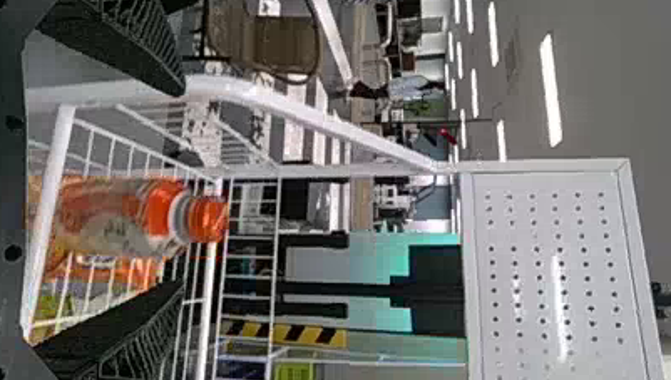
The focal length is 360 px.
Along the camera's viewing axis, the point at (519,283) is 42.3 cm out.
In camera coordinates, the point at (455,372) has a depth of 185.4 cm.
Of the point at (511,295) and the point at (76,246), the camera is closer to the point at (76,246).
